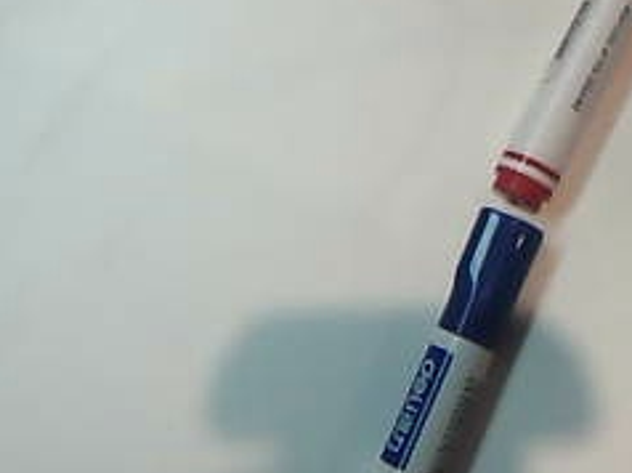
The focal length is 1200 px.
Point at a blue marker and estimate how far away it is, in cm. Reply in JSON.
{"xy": [426, 442], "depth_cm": 27.2}
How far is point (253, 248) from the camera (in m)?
0.307
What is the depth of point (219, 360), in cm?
30.0
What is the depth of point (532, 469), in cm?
28.1
